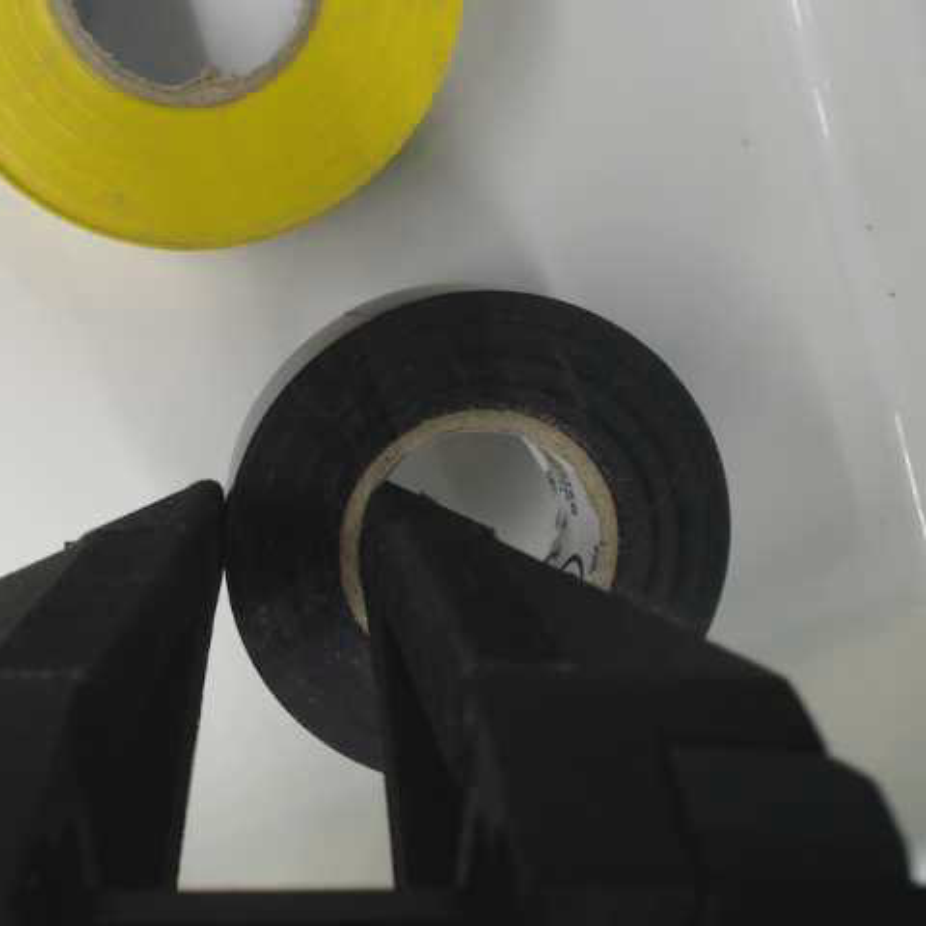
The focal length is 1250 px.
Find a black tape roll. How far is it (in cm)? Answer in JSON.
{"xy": [600, 415], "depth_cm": 15.1}
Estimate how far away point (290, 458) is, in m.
0.151
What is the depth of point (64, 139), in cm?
16.6
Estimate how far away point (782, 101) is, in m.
0.193
